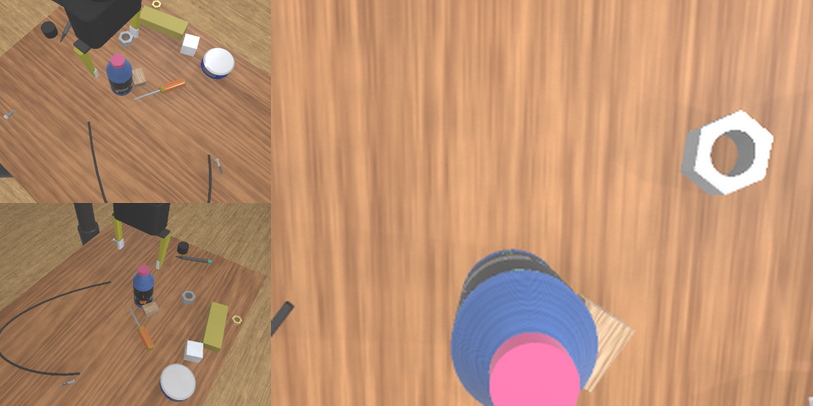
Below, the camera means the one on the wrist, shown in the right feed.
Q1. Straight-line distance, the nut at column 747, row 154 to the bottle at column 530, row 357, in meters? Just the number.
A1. 0.203

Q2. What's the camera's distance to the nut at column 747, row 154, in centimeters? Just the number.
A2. 31.0

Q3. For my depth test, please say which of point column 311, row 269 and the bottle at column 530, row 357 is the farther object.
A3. point column 311, row 269

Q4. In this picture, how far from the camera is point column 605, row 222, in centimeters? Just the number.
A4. 31.2

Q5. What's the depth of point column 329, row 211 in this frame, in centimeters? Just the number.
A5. 29.3

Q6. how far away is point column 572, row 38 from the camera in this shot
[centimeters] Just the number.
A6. 30.9

